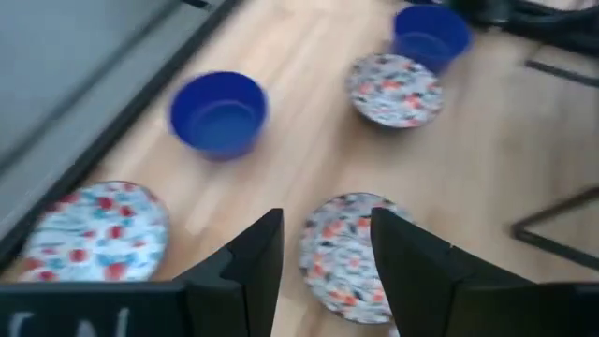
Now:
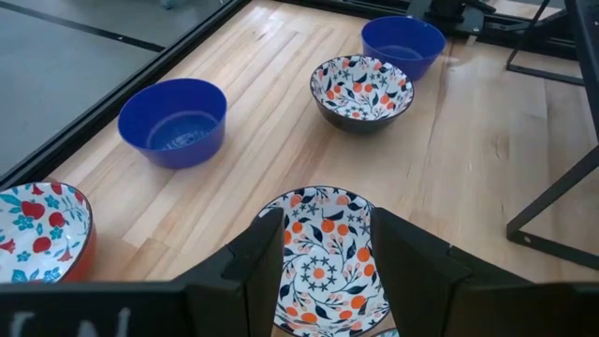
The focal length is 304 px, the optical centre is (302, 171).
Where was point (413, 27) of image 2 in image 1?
[442, 17]
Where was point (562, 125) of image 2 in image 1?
[571, 128]
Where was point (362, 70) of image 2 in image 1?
[393, 68]
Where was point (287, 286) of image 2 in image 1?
[330, 273]
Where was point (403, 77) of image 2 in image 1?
[433, 80]
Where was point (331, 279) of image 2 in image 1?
[366, 267]
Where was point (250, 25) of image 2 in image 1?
[276, 2]
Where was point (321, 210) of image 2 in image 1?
[358, 210]
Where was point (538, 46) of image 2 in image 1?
[561, 40]
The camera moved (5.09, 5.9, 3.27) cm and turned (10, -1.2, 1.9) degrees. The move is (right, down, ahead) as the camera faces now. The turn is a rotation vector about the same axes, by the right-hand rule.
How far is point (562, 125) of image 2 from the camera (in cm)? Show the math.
In image 1: (571, 128)
Lens distortion: small
With the camera's turn undone = (571, 128) rotated by (-10, 1.2, -1.9) degrees = (579, 172)
Disparity in y = 172 - 125 = 47 px
Pixels from centre = 172 - 171 = 1 px
Depth = (focal length * move down - pixels from centre * move ahead) / disparity = (304 * 5.9 - 1 * 3.27) / 47 = (1793.6 - 3.27) / 47 = 1790.33 / 47 = 38.1 cm
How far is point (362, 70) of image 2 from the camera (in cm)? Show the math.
In image 1: (393, 68)
Lens distortion: small
With the camera's turn undone = (393, 68) rotated by (-10, 1.2, -1.9) degrees = (393, 121)
Disparity in y = 121 - 70 = 51 px
Pixels from centre = 121 - 171 = -50 px
Depth = (focal length * move down - pixels from centre * move ahead) / disparity = (304 * 5.9 - (-50) * 3.27) / 51 = (1793.6 - (-163.5)) / 51 = 1957.1 / 51 = 38.4 cm
